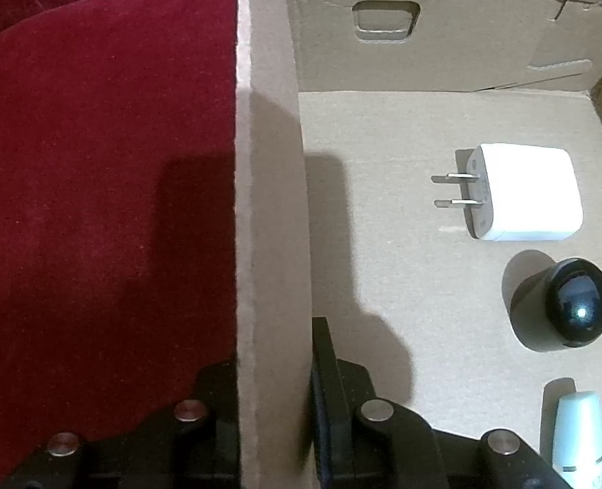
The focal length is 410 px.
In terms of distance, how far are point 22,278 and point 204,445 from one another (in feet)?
0.565

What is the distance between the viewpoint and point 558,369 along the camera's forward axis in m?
0.165

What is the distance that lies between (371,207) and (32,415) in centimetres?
19.8

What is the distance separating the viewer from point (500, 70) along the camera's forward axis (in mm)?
191

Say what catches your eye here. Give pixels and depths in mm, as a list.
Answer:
- pale bottle (580, 439): 138 mm
- white plug adapter (527, 194): 161 mm

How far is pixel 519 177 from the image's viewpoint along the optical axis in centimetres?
16.3

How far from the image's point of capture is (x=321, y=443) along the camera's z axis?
8.0 centimetres

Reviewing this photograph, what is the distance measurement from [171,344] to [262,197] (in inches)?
4.65

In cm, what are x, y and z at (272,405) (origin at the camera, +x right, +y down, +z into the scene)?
(-0.5, 2.9, 7.1)

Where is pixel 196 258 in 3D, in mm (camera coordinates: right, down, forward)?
(-48, 7, 187)

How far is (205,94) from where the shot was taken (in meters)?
0.220

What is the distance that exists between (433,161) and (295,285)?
0.133 metres

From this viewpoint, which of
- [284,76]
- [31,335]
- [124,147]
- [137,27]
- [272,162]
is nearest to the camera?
[272,162]

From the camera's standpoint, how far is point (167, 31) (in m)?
0.243

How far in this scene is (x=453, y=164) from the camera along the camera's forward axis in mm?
197

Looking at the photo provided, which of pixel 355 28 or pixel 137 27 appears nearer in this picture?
pixel 355 28

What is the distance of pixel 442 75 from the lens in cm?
19.7
